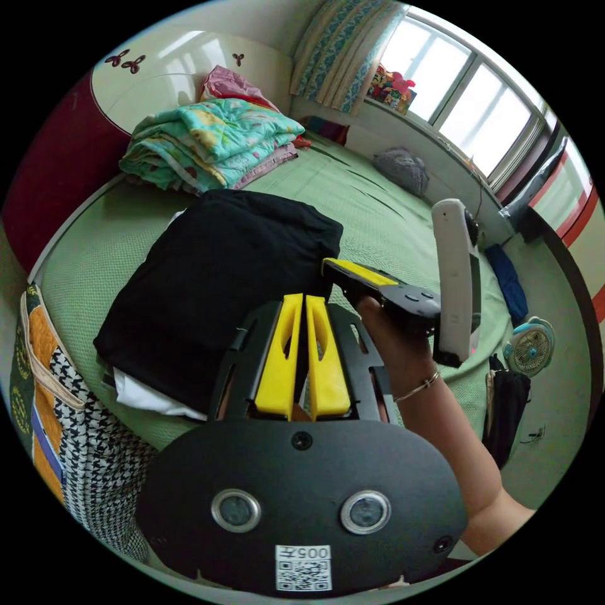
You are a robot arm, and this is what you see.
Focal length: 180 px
### How far from the camera would you say the spot at [259, 233] is (inches)? Roughly is fine. Reply in plain English.
In this image, the depth of the spot at [259, 233] is roughly 9 inches.

### Is the spot at [414, 181] or is the spot at [246, 236] the farther one from the camera? Reply in plain English.
Of the spot at [414, 181] and the spot at [246, 236], the one sitting further away is the spot at [414, 181].

### Report the depth value at the spot at [303, 271]. Answer in inches. Roughly is fine. Reply in plain English.
From where the picture was taken, the spot at [303, 271] is about 10 inches away.

### Is distance camera to the spot at [304, 237] smaller than 7 inches? Reply YES or NO.
NO.

